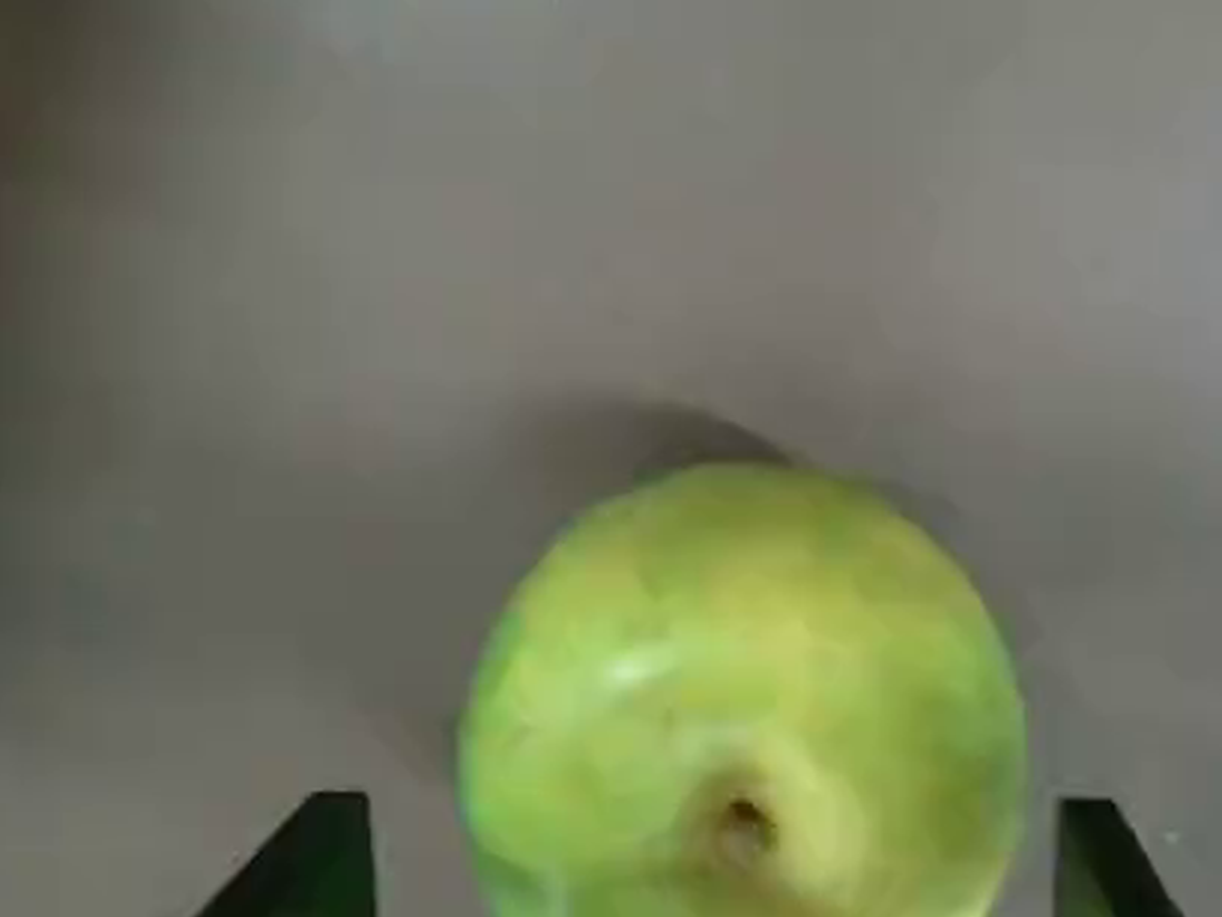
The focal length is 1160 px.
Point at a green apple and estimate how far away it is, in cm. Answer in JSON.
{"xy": [739, 733], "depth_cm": 14.1}
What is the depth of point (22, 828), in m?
0.212
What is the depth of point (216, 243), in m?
0.191
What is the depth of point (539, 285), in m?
0.194
